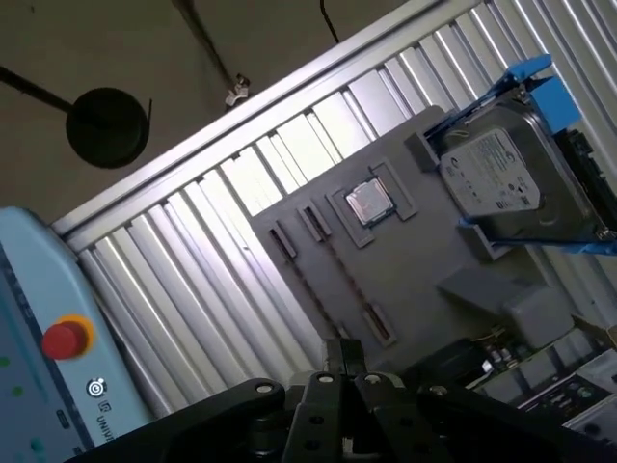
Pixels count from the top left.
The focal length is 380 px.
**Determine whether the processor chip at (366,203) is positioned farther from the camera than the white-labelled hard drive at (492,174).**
yes

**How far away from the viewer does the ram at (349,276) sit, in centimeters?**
approx. 35.0 cm

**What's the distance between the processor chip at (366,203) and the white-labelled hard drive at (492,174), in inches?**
approx. 4.2 in

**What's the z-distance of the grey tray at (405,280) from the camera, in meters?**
approx. 0.352 m

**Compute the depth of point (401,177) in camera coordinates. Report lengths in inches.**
approx. 13.7 in

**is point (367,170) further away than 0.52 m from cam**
no

